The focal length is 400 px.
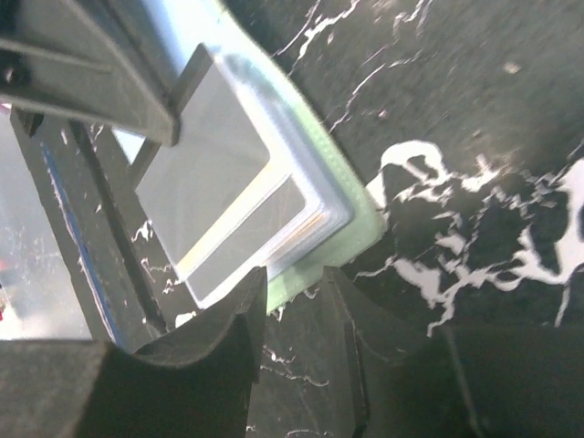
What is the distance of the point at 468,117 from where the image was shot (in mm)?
110

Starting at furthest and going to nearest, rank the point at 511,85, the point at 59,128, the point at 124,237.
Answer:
the point at 59,128 > the point at 124,237 > the point at 511,85

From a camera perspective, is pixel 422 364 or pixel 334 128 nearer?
pixel 422 364

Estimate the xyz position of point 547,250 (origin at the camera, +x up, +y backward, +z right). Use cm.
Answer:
(-0.8, -10.3, 6.8)

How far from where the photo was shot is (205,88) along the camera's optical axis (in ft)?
0.50

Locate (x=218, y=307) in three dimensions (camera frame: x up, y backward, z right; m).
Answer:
(-0.023, -0.101, -0.019)

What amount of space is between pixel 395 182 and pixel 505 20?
5.3cm

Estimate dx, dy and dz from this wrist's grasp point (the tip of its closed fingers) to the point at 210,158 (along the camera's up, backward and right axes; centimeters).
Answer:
(4.4, -0.7, -3.3)

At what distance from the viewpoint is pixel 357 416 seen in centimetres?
6.7

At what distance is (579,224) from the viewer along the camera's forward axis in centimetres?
9.7

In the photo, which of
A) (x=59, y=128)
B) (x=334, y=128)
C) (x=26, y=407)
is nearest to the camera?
(x=26, y=407)

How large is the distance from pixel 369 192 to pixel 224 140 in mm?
57

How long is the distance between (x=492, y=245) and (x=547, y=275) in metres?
0.02

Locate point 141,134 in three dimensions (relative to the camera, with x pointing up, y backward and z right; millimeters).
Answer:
(35, -167, -63)

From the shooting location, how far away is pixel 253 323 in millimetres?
105

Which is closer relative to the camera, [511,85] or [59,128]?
[511,85]

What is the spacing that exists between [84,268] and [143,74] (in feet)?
0.82

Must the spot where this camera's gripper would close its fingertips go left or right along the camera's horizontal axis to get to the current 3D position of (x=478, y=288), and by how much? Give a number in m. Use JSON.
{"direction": "right", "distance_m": 0.055}

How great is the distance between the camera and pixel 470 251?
11.7 centimetres

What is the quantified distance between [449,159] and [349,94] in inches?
1.63

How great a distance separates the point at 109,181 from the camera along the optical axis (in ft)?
0.92

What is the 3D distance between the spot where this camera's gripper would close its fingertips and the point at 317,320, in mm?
31

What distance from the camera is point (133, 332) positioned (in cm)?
31.2

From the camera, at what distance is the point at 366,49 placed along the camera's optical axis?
0.417ft

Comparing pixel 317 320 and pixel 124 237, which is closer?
pixel 317 320

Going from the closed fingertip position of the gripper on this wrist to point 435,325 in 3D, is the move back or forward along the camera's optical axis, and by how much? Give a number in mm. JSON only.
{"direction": "back", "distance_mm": 20}

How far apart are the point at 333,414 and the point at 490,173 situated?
0.402 feet
